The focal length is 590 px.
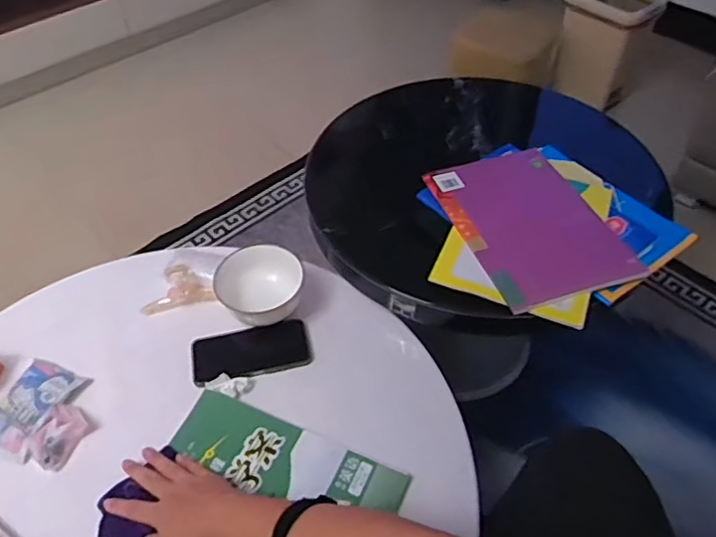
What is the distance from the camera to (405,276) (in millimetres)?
828

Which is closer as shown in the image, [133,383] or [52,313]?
[133,383]

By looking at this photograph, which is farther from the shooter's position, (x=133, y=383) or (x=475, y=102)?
(x=475, y=102)

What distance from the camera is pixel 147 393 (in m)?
0.83

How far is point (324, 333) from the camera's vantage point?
84.8cm

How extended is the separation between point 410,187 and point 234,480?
1.694 feet

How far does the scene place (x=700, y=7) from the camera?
7.152 ft

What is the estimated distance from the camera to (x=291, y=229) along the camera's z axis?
1595mm

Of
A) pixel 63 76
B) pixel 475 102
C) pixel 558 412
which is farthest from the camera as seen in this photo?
pixel 63 76

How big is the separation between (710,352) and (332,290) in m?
0.94

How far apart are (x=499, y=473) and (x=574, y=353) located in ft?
1.13

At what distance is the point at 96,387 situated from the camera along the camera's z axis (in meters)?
0.83

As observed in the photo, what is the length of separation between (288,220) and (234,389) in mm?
865

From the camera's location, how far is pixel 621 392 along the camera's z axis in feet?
4.08

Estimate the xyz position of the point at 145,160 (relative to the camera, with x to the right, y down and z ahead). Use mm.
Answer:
(-615, -312, 1697)

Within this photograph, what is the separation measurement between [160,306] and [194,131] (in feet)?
2.98

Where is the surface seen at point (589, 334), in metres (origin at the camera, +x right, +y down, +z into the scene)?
(0.514, 0.147, 1.302)

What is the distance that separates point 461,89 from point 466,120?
12.0cm

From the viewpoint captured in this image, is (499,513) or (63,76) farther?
(63,76)

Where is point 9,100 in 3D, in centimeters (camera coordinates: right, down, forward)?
(-118.9, -57.1, 199.9)

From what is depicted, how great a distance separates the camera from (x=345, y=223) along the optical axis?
907 millimetres

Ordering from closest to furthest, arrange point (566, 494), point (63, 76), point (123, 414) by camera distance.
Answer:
point (566, 494) < point (123, 414) < point (63, 76)

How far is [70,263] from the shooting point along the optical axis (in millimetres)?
1570
